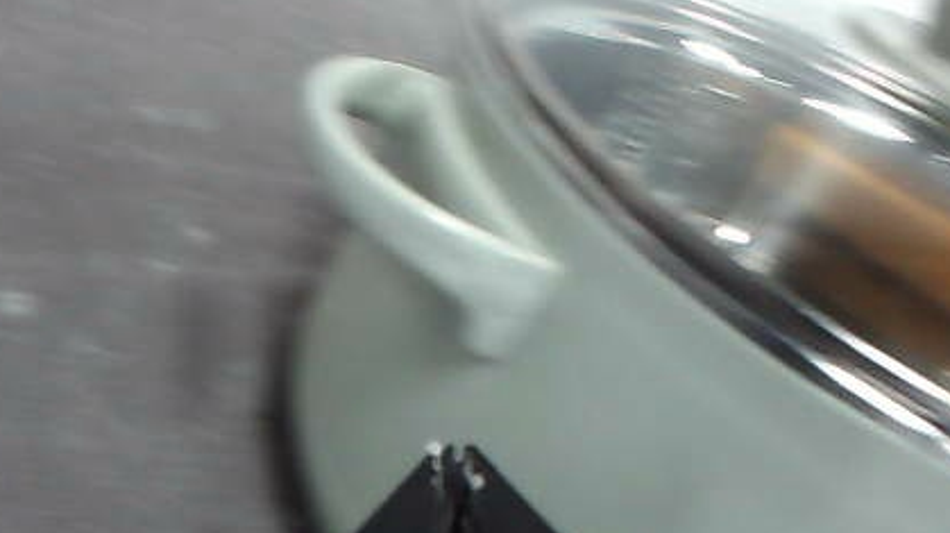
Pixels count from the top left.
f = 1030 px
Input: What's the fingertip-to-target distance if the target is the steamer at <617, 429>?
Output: The steamer at <617, 429> is 6.6 centimetres away.
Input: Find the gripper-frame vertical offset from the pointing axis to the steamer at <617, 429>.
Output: Shift 2.2 centimetres down.
